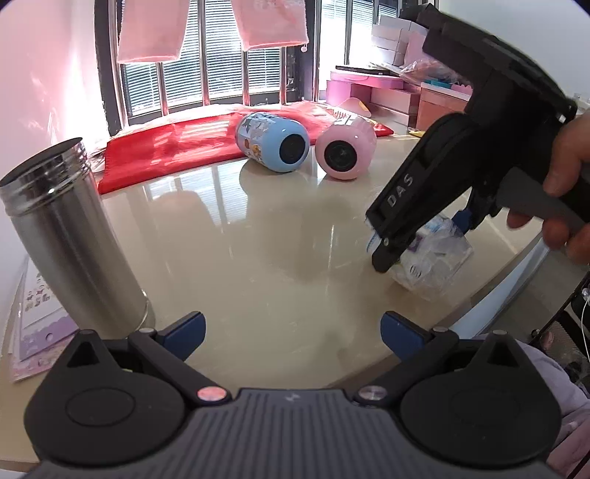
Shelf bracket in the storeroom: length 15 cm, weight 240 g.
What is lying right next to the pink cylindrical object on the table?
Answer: A blue cylindrical object
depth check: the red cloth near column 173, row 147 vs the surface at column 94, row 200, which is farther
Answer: Of the red cloth near column 173, row 147 and the surface at column 94, row 200, the one farther from the camera is the red cloth near column 173, row 147.
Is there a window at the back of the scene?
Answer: Yes, there is a window at the back.
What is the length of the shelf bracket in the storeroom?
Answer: The shelf bracket in the storeroom is 15 cm long.
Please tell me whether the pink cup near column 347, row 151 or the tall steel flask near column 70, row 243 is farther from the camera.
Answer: Of the pair the pink cup near column 347, row 151 and the tall steel flask near column 70, row 243, the one farther out is the pink cup.
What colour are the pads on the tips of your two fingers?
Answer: The pads on my fingertips are dark blue.
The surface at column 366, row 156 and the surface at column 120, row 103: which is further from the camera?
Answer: From the camera's viewpoint, the farther of the surface at column 366, row 156 and the surface at column 120, row 103 is the surface at column 120, row 103.
